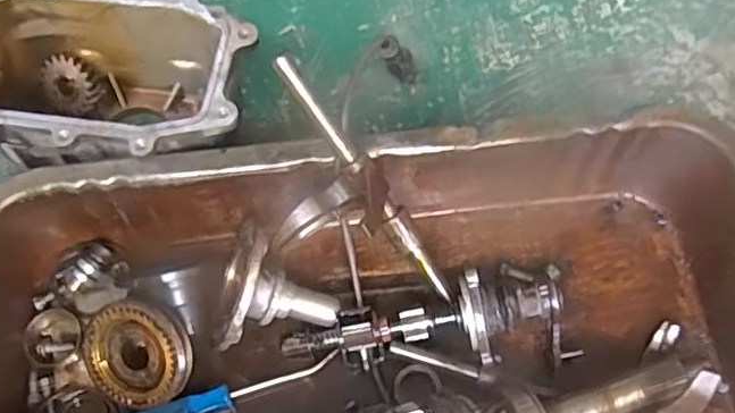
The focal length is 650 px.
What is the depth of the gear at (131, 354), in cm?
54.4
